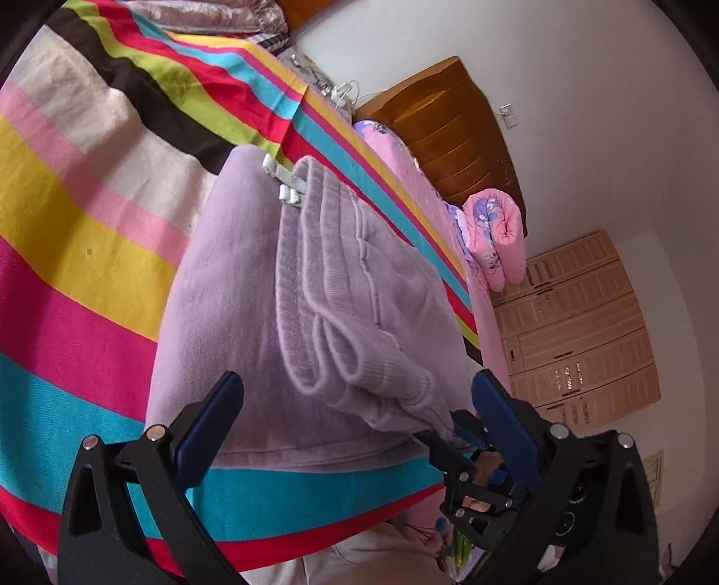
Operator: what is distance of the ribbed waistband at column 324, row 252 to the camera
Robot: 0.6 ft
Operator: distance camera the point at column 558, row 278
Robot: 8.0 ft
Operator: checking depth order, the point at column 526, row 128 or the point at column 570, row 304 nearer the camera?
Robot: the point at column 526, row 128
